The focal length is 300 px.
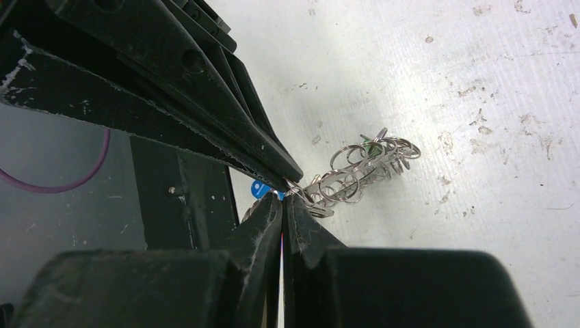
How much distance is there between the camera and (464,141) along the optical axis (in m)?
0.27

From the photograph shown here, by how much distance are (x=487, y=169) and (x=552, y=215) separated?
0.06m

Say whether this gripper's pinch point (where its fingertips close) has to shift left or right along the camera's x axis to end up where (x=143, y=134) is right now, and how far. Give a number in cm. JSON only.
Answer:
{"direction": "left", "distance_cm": 5.5}

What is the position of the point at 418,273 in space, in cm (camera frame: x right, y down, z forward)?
(1.4, 1.2, 3.2)

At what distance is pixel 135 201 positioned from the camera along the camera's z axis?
1.281ft

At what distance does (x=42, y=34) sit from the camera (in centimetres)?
8.9

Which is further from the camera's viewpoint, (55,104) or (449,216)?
(449,216)

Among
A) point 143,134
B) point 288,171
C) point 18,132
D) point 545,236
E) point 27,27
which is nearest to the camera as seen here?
point 27,27

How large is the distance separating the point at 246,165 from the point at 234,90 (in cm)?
3.8

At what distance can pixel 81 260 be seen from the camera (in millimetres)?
33

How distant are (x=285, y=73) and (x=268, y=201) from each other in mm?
238

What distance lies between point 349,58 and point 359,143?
0.09 metres

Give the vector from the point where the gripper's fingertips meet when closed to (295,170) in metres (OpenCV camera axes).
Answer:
(0.007, -0.015, 0.004)

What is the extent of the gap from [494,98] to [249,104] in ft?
0.74

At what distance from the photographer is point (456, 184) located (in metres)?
0.27

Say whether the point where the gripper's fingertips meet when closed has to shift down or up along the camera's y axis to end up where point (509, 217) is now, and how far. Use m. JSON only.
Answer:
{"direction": "down", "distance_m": 0.028}

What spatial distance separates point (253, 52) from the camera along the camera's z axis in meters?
0.35

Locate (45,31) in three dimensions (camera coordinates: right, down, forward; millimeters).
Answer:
(-74, -40, 89)

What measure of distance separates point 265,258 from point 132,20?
0.08 m

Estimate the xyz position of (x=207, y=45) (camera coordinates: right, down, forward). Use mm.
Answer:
(-39, -57, 142)

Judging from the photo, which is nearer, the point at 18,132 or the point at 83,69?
the point at 83,69

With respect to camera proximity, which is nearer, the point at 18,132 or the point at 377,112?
the point at 377,112

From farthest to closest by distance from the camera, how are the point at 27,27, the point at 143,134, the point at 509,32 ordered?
the point at 509,32, the point at 143,134, the point at 27,27

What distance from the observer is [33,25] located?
0.09m

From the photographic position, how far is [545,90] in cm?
24.9

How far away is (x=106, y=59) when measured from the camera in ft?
0.34

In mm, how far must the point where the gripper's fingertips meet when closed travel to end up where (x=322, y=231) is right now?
58
